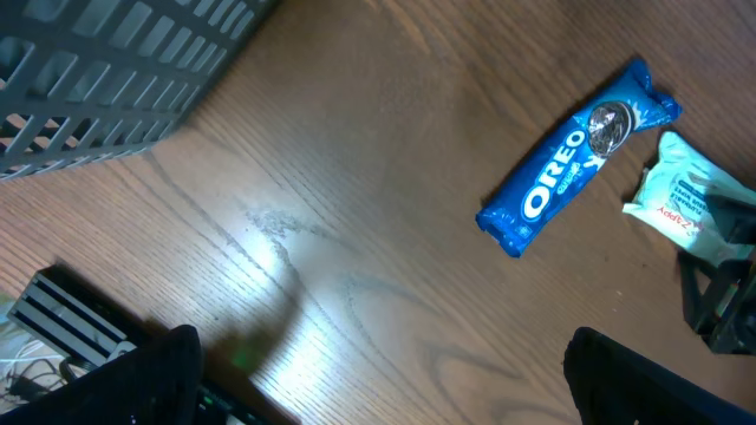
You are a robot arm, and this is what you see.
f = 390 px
* **the packet near column 667, row 206 offset left or right of the gripper (centimetres; count right as positive):** 27.1
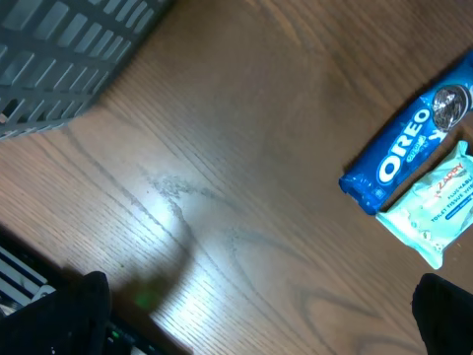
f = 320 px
* **the green packet offset left or right of the gripper (centimetres; count right as positive):** 20.6
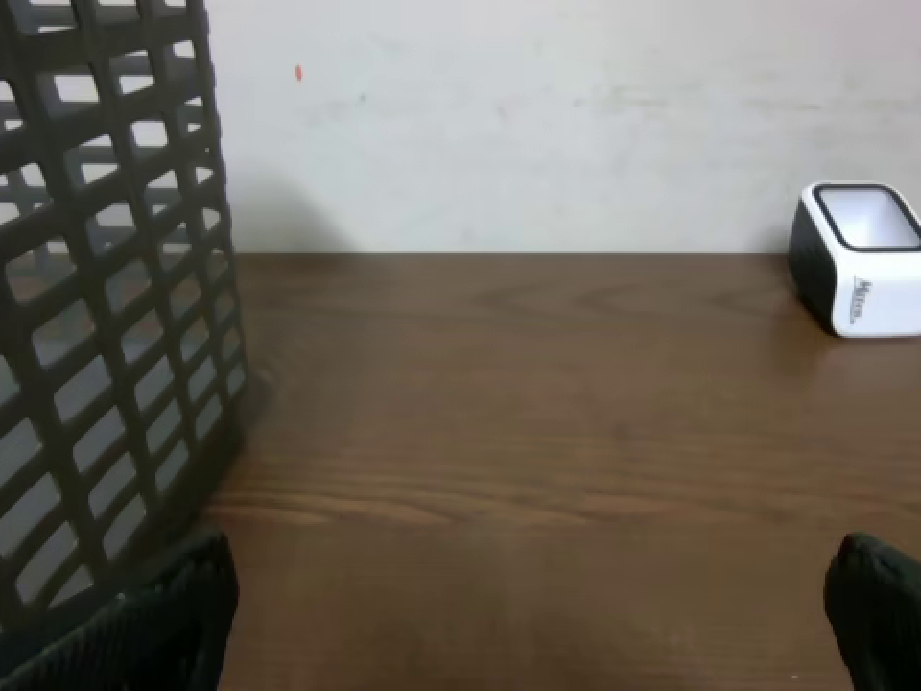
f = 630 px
* **the basket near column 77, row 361 offset left or right of the gripper (centimetres; count right as positive):** -15.1
